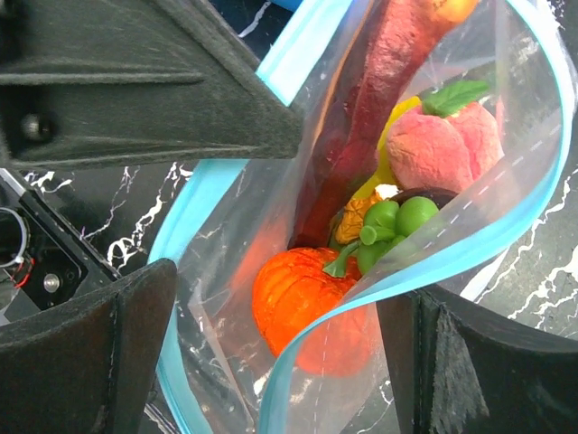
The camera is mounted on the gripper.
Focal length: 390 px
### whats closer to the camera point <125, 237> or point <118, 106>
point <118, 106>

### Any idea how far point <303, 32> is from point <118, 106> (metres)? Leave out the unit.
0.055

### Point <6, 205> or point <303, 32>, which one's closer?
point <303, 32>

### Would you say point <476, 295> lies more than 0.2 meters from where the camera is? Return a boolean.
True

